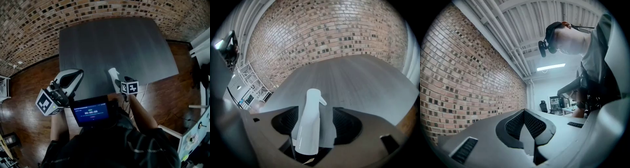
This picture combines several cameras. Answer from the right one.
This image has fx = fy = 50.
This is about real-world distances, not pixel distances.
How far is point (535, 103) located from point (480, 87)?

276.0 centimetres

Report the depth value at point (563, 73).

255.1 centimetres

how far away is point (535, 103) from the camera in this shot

275.7 centimetres

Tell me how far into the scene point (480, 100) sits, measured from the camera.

58.9 centimetres

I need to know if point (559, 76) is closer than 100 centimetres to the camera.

no

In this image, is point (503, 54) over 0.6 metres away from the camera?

yes

